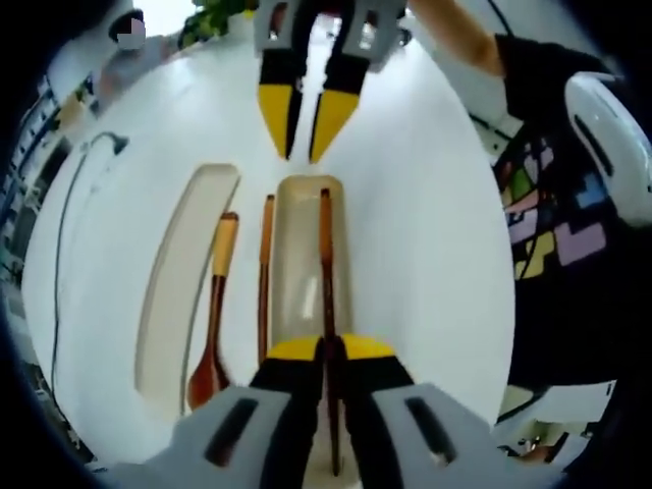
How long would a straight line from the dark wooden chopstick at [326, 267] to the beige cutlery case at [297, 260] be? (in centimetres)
2.4 cm

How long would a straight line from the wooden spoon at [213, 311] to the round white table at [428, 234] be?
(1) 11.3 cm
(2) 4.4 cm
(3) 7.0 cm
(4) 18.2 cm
(4)

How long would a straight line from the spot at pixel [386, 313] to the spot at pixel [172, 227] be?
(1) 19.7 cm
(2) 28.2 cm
(1)

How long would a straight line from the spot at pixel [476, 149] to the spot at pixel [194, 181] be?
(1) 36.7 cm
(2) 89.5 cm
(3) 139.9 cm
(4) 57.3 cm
(1)

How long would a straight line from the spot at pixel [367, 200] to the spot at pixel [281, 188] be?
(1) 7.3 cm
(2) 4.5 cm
(1)

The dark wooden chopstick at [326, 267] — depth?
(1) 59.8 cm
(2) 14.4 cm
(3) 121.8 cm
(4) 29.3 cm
(2)

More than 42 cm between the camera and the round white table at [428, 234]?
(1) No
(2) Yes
(1)

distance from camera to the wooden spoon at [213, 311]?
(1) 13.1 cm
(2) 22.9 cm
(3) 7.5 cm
(1)

